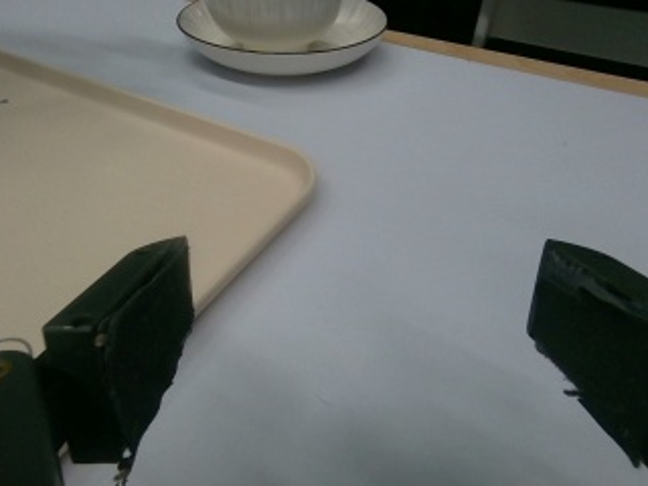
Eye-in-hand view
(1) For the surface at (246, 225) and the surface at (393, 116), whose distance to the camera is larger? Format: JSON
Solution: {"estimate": "surface at (393, 116)"}
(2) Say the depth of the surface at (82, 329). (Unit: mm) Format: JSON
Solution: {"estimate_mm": 61}
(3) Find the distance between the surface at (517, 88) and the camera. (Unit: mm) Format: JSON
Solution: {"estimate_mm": 359}
